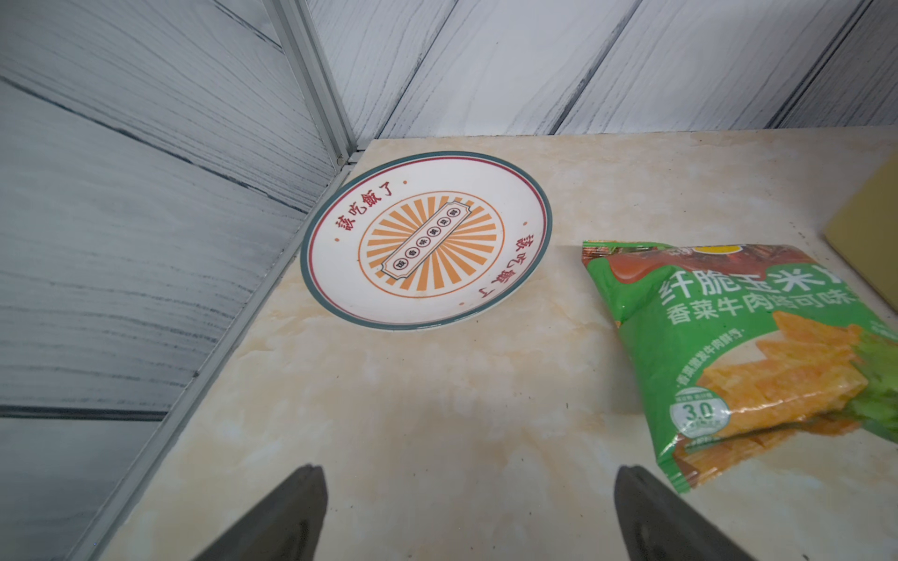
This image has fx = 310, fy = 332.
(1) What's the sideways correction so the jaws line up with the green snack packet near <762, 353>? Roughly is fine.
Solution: 13 cm to the right
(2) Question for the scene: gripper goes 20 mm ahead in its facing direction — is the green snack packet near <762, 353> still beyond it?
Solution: yes
